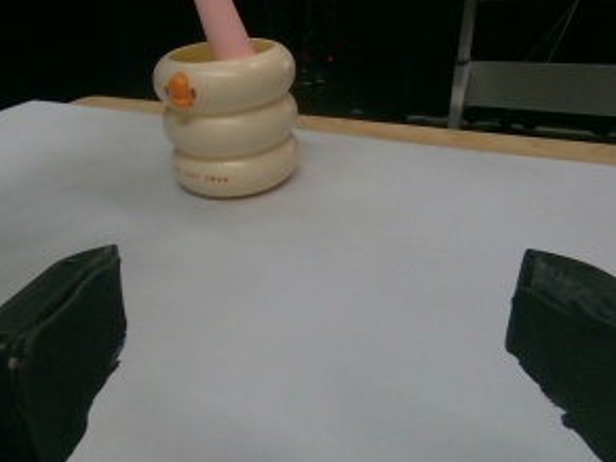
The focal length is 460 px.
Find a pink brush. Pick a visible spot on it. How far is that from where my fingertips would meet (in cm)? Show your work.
Where the fingertips would meet: pixel (305, 273), depth ≈ 11.2 cm
Pink brush: pixel (222, 22), depth ≈ 32.0 cm
Ahead = object depth - fingertip depth = 32.0 - 11.2 = 20.8 cm
Right of the fingertips ≈ -4.2 cm
Down from the fingertips ≈ -16.3 cm
Distance = sqrt(ahead^2 + right^2 + down^2) = sqrt(20.8^2 + (-4.2)^2 + (-16.3)^2) = 26.8 cm
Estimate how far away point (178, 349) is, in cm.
22.3
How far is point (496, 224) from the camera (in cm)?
28.7
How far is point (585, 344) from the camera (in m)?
0.070
